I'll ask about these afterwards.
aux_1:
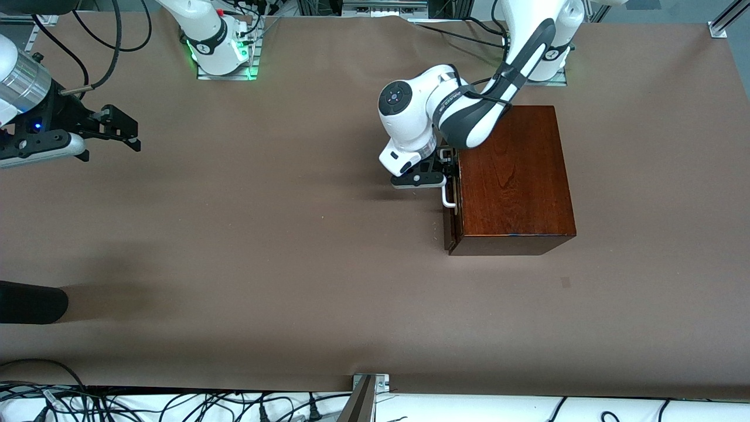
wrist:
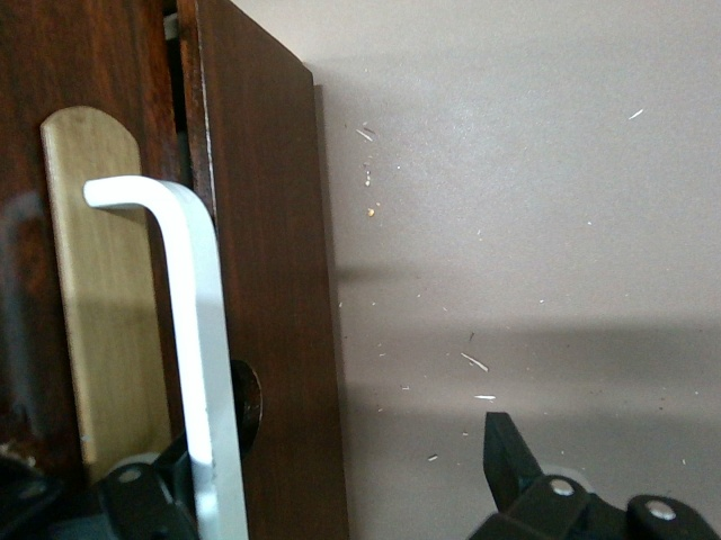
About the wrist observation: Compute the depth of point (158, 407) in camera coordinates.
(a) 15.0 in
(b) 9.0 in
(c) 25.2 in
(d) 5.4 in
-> d
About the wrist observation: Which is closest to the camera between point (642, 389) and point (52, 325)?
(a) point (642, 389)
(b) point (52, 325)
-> b
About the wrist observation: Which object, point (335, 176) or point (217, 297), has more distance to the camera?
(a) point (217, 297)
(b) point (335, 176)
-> b
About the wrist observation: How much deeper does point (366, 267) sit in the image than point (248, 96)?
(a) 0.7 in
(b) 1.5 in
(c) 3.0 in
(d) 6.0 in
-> c
